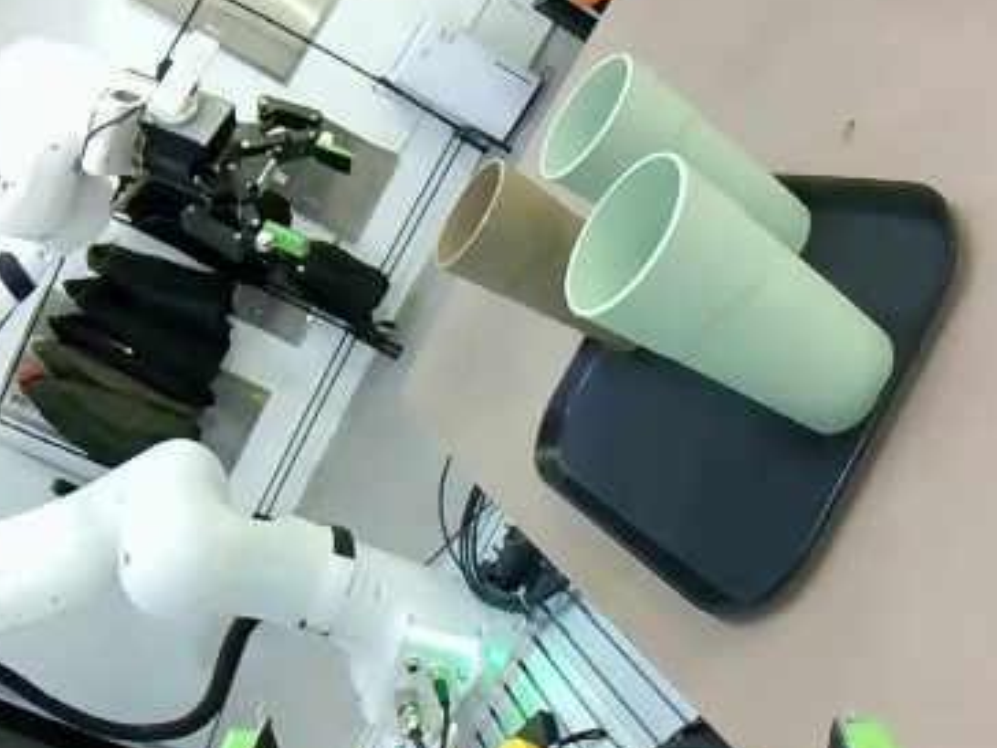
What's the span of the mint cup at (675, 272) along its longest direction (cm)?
17.0
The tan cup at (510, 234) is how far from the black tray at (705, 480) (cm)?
20.0
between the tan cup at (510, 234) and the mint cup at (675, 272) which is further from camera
tan cup
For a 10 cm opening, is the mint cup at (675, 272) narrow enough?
Yes
